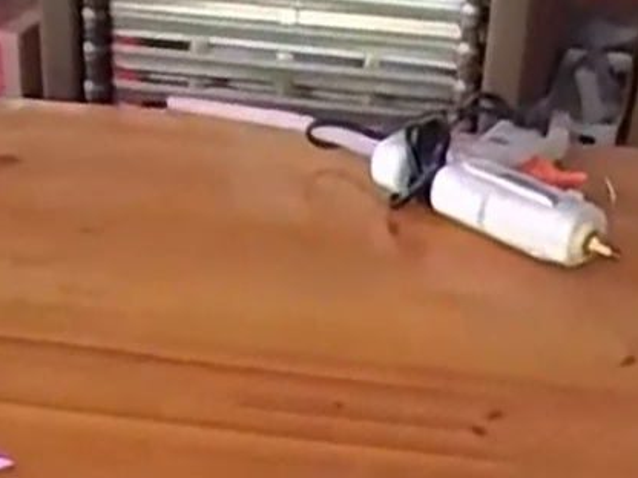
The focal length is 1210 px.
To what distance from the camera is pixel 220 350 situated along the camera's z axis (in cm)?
62.2

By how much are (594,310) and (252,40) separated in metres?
0.979

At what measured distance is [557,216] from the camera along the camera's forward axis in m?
0.702

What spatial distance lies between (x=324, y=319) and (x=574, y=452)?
0.162m

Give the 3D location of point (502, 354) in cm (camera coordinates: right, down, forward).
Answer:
(9.5, 6.0, 62.2)

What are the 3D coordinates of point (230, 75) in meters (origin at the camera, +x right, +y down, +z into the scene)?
(-0.121, -0.225, 1.670)

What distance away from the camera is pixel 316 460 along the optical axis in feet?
1.818

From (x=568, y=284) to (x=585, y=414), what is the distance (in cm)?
13.1

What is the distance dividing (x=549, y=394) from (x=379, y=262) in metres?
0.188

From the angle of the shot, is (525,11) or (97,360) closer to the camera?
(97,360)

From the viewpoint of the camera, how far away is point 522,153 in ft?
2.721

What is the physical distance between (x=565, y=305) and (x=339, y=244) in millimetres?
175

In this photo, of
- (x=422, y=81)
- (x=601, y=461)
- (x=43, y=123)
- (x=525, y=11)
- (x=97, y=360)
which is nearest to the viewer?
(x=601, y=461)

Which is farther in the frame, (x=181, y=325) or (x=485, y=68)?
(x=485, y=68)

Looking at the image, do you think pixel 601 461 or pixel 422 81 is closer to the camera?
pixel 601 461

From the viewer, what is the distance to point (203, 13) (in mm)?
1611

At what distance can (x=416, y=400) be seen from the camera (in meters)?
0.582

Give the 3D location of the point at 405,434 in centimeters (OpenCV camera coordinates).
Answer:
(4.1, 9.1, 56.3)

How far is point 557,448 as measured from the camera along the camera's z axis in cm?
55.8

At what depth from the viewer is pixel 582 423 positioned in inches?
22.71

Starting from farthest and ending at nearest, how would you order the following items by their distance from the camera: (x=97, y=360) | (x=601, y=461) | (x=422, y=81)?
(x=422, y=81) → (x=97, y=360) → (x=601, y=461)

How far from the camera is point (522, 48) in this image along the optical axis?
1.484m

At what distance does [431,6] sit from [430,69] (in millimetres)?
125
